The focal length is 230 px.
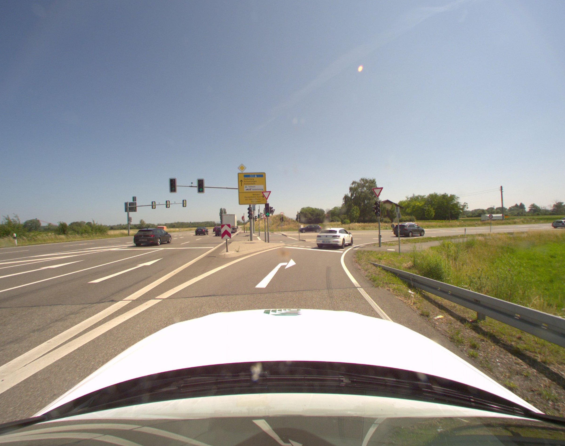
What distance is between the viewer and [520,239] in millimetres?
22901

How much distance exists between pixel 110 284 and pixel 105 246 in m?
16.0

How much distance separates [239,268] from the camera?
27.1 ft

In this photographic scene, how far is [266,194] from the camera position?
759 inches

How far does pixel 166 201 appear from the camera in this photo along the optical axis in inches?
1652

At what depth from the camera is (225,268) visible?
8.14m

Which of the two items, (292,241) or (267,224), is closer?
(292,241)

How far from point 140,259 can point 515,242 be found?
3094 cm

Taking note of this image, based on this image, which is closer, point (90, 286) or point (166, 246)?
point (90, 286)

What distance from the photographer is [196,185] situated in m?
21.1

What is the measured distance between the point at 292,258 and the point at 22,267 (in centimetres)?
1101

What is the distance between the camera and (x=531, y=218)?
57.6m

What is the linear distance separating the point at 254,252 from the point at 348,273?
677cm

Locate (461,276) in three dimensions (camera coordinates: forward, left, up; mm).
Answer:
(7287, -5681, -1665)

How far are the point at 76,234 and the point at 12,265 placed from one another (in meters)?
27.4

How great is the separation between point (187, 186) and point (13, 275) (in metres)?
14.7

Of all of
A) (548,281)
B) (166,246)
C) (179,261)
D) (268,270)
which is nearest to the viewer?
(268,270)

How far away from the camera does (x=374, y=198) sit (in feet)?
239

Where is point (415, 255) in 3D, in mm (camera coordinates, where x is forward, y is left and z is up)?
(9206, -5359, -1283)

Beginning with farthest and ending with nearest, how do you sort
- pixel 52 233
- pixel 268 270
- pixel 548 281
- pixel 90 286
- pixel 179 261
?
pixel 52 233, pixel 548 281, pixel 179 261, pixel 268 270, pixel 90 286

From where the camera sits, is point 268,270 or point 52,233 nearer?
point 268,270

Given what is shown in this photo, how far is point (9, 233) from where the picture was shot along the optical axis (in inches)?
872

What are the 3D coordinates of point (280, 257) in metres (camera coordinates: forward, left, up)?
(11.20, 0.09, -1.66)
